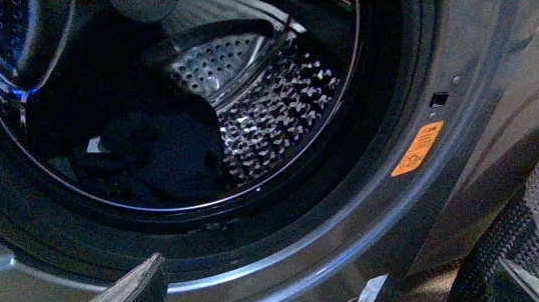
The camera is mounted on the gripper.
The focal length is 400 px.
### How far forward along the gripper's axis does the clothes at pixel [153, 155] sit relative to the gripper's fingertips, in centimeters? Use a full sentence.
The along-axis distance from the fingertips to the clothes at pixel [153, 155] works out to 36.3 cm.

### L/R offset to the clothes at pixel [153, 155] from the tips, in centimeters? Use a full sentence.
Taken left-right from the claw, the clothes at pixel [153, 155] is located 17.3 cm to the left.

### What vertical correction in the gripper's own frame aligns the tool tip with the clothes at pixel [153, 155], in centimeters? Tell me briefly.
Move the gripper 13.0 cm down.

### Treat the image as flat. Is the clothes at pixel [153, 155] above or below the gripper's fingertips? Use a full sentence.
The clothes at pixel [153, 155] appears above the gripper's fingertips in the image.

